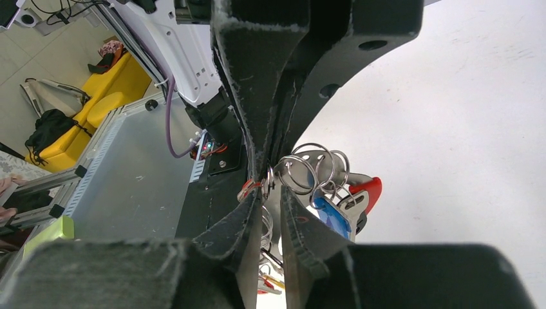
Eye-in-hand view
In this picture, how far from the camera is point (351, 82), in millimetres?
569
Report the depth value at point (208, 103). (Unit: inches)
21.1
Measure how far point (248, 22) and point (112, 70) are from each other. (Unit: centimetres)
315.6
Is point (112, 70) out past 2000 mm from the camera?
yes
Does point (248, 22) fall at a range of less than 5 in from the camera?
yes
